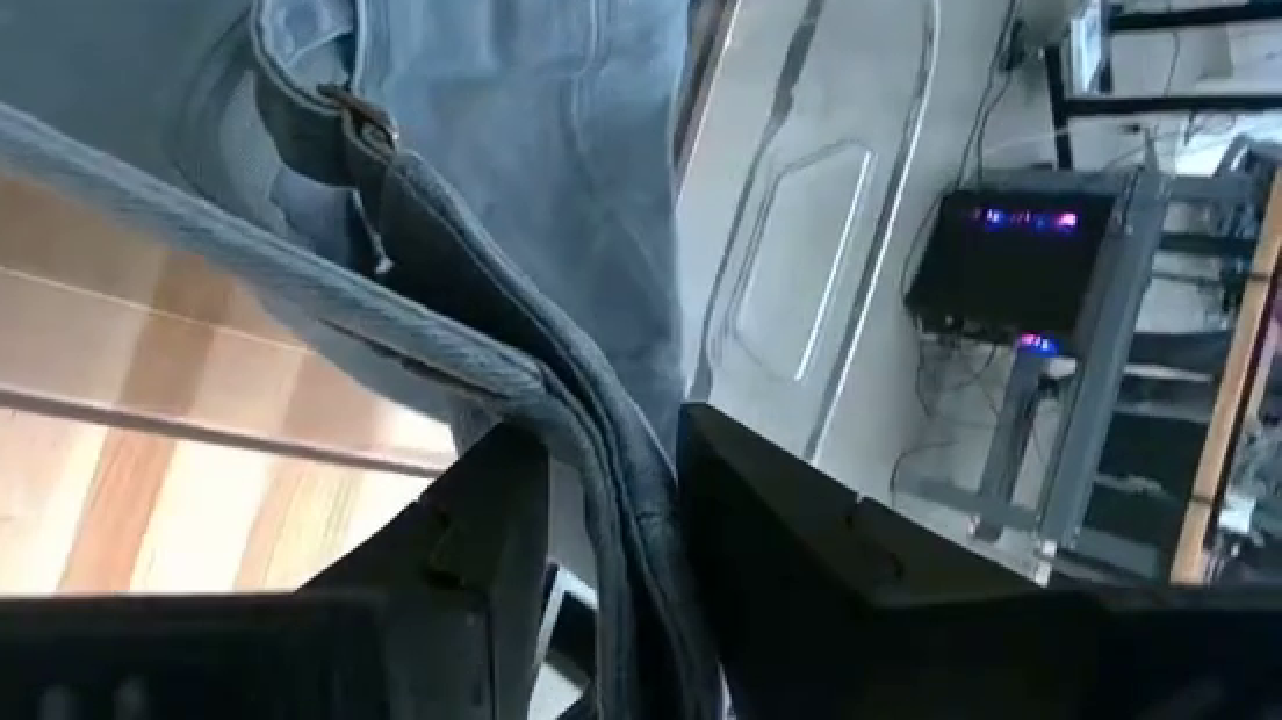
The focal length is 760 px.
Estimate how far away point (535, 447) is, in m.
0.090
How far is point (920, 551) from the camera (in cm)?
6.4
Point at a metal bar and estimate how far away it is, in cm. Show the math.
Position in the image: (1125, 263)
Opposite edges: (1052, 538), (1148, 172)
Size in pixels = √((1148 − 1052)² + (538 − 172)²) = 378 px
Physical size ≈ 116.6 cm
Distance from the camera = focal length × physical size ÷ size in pixels = 760 × 116.6 ÷ 378 = 234.4 cm
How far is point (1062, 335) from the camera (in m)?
2.196
